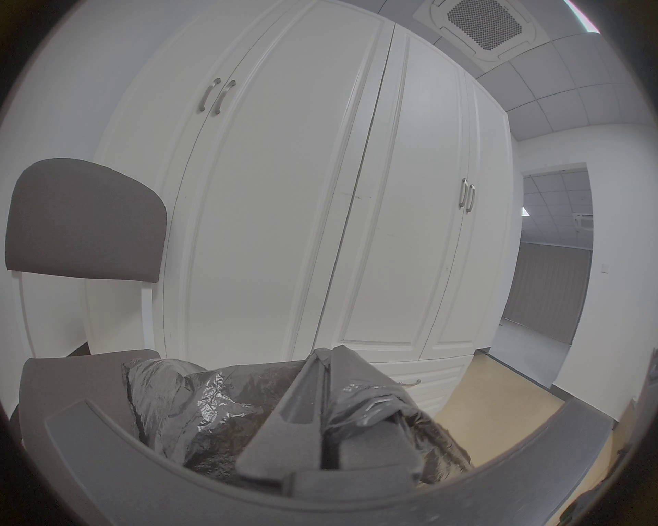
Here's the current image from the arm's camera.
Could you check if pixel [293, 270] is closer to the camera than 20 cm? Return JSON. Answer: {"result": false}
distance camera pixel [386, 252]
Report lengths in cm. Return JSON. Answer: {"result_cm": 44.6}
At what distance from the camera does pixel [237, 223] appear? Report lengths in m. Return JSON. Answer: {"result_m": 0.354}
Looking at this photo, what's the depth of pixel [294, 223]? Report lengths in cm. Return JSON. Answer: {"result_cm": 38.3}
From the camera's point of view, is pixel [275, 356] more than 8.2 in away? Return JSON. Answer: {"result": true}
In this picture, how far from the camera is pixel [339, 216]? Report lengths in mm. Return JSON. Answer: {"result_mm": 403}
